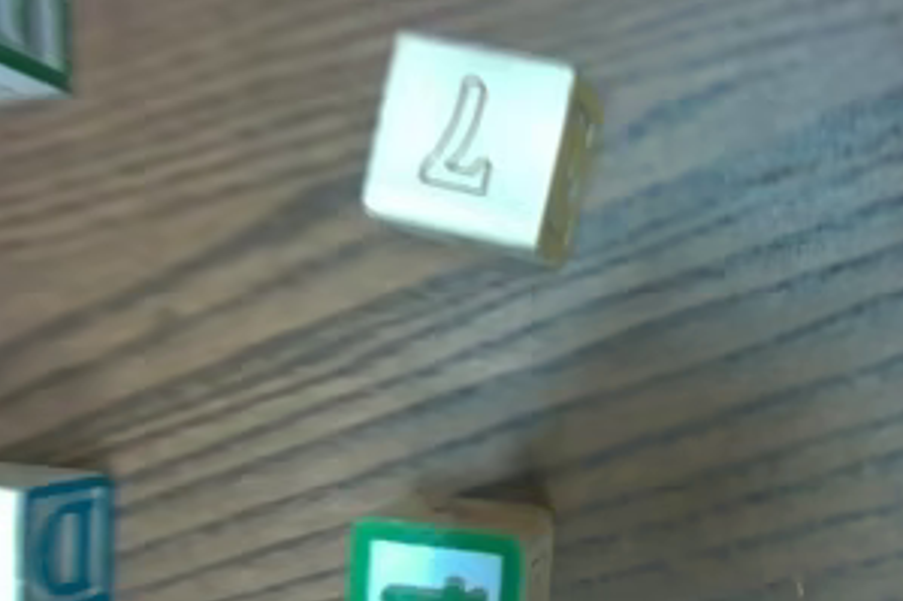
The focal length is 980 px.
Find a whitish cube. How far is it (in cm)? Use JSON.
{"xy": [487, 119], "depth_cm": 15.5}
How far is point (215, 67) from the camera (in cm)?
19.5
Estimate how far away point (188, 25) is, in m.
0.196
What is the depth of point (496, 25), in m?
0.184
